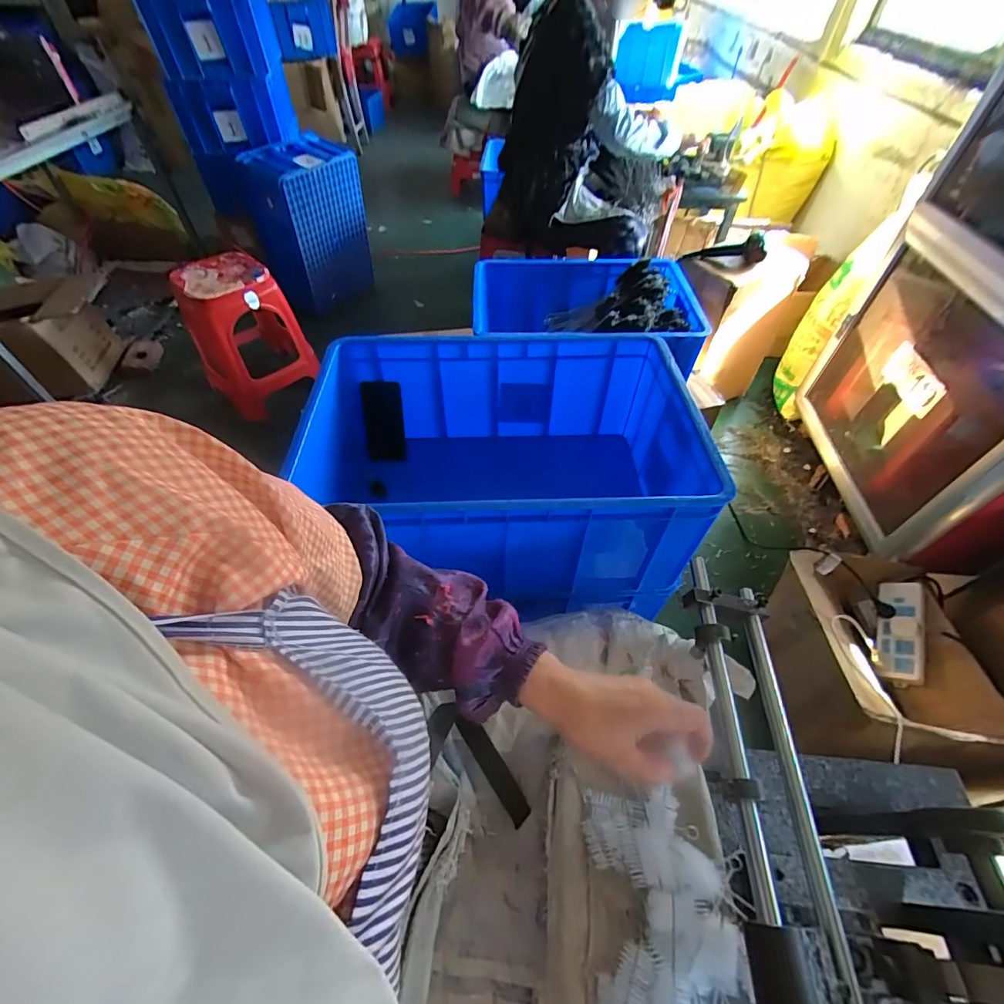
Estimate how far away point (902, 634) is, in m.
0.984
